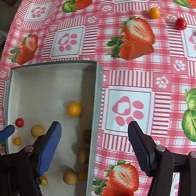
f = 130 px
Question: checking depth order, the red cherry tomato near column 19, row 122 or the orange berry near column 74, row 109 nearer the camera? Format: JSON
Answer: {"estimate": "orange berry"}

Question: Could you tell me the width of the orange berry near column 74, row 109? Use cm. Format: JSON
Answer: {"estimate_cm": 2.2}

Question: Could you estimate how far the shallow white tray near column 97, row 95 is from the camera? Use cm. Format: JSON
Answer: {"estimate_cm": 17.2}

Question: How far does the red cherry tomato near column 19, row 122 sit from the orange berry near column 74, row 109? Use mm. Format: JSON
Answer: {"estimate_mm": 154}

